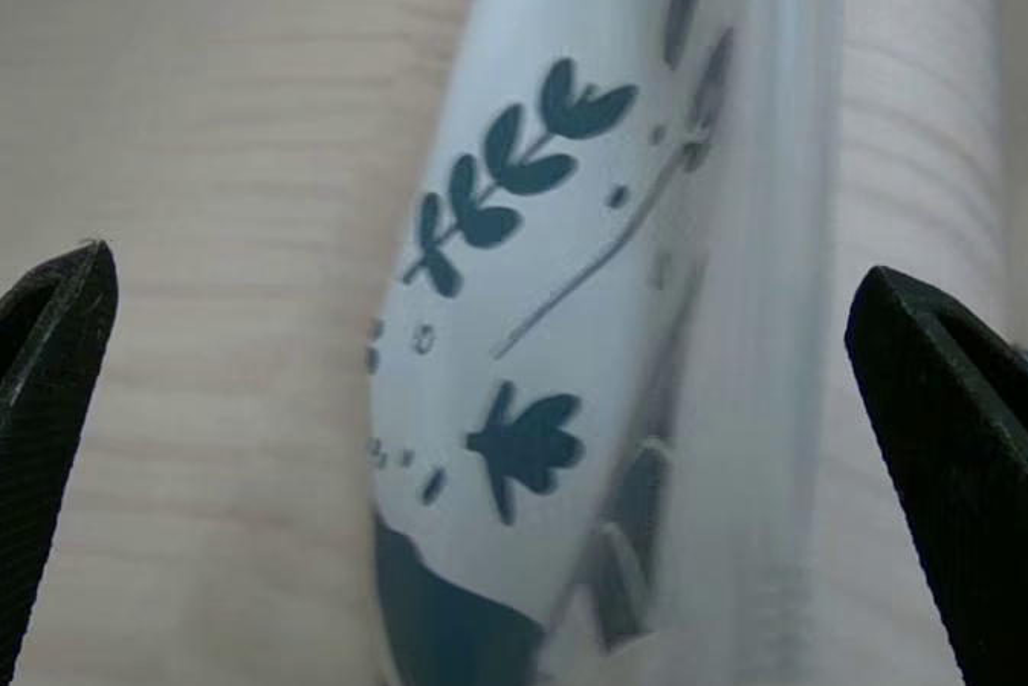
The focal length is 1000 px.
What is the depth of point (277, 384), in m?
0.184
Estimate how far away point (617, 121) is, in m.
0.203
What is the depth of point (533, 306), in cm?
18.3
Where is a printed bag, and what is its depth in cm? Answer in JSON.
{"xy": [602, 303], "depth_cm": 18.2}
